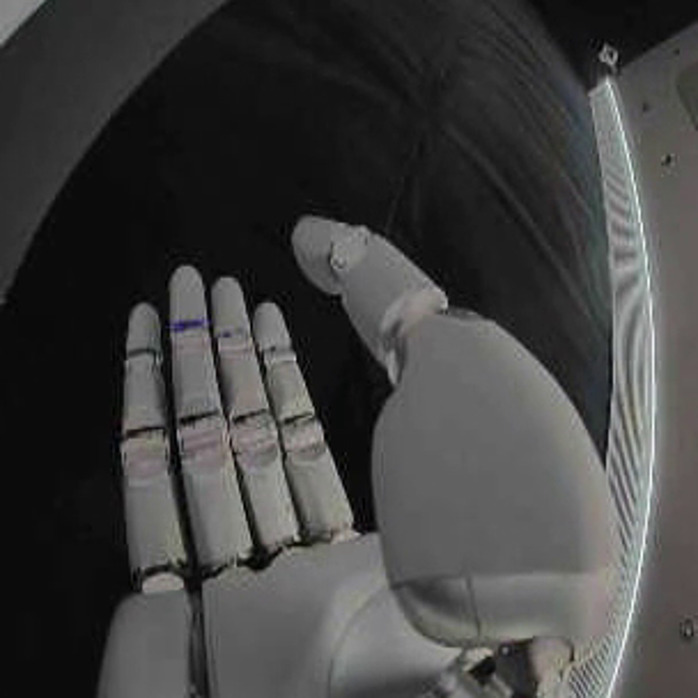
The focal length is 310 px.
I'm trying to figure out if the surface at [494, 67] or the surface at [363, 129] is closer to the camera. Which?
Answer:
Between the surface at [494, 67] and the surface at [363, 129], the one more in the foreground is the surface at [363, 129].
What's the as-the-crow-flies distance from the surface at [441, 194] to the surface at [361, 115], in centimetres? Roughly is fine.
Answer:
The distance of the surface at [441, 194] from the surface at [361, 115] is about 28 cm.
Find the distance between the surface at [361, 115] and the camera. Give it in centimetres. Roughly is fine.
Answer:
The surface at [361, 115] lies at roughly 72 cm from the camera.
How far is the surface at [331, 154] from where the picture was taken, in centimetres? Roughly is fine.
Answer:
The z-distance from the camera to the surface at [331, 154] is 66 cm.
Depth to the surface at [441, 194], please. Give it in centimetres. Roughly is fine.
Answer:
The image puts the surface at [441, 194] at a depth of 82 cm.
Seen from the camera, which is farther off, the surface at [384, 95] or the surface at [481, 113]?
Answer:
Comparing the surface at [481, 113] and the surface at [384, 95], the more distant object is the surface at [481, 113].
